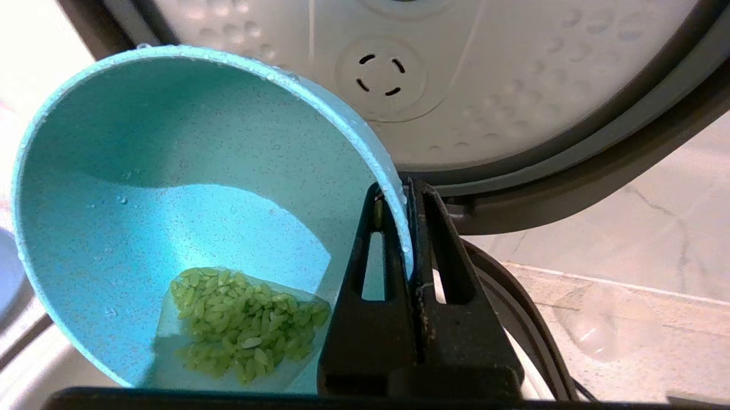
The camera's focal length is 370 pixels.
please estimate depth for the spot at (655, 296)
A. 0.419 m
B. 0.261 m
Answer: A
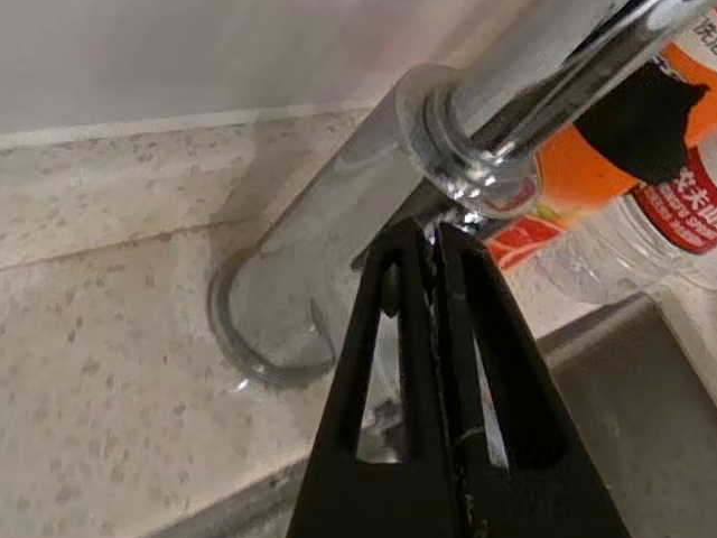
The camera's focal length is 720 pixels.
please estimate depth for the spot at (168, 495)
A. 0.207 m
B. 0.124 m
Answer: A
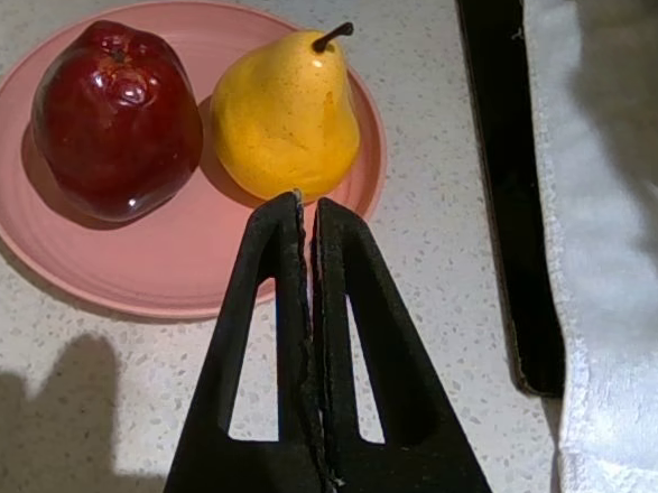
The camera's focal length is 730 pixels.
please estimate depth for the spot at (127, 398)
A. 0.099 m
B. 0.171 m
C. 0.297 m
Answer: C
